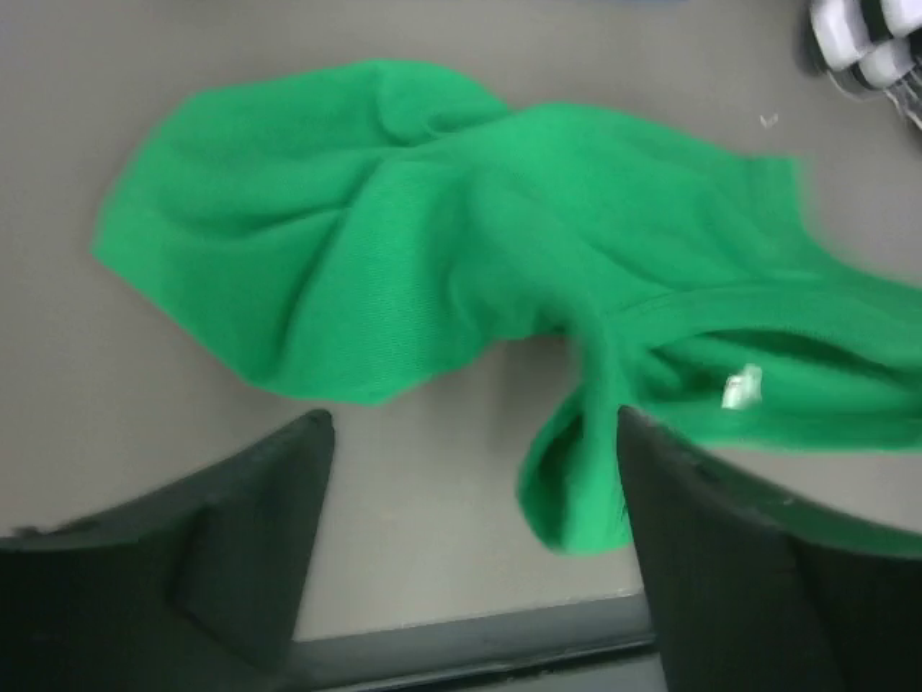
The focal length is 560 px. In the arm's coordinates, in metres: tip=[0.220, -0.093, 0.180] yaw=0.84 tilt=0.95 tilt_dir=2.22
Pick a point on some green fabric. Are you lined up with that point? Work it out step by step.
Green fabric: at (356, 224)
Where the gripper would land, going straight down: (395, 398)
Error right in the image: about -0.025 m
Error up in the image: about 0.083 m
Image right, in the arm's axes = (cos(yaw), sin(yaw)) = (cos(0.84), sin(0.84)) = (0.667, 0.745)
Image up, in the arm's axes = (-sin(yaw), cos(yaw)) = (-0.745, 0.667)
Move = error right * image right + error up * image up = -0.025 * (0.667, 0.745) + 0.083 * (-0.745, 0.667) = (-0.079, 0.037) m
Target = tip + move = (0.220, -0.093) + (-0.079, 0.037) = (0.141, -0.056) m
Length of the move = sqrt((-0.079)^2 + 0.037^2) = 0.087 m
Lined up (within 0.02 m)? 0.087 >= 0.02, so no
